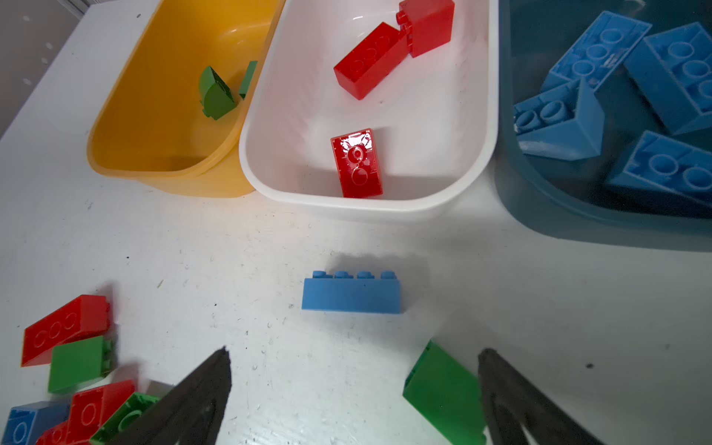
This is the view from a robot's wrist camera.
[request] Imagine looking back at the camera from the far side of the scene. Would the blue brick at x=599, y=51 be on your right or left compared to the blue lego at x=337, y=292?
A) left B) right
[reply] A) left
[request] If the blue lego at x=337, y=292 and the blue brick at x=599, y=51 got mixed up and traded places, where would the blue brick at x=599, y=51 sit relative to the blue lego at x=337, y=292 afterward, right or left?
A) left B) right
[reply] A) left
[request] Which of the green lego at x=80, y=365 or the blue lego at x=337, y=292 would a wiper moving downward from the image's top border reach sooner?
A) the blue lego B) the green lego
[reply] A) the blue lego
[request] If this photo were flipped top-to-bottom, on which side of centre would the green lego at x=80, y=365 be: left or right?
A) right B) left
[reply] B) left
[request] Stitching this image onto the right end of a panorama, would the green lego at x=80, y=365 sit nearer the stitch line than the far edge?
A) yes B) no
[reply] A) yes
